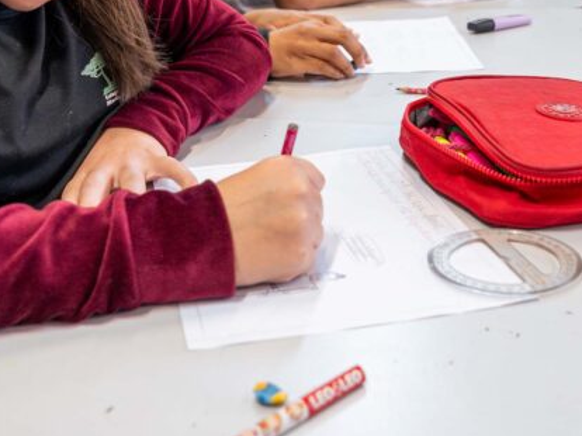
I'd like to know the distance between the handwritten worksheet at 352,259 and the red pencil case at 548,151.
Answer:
164 millimetres.
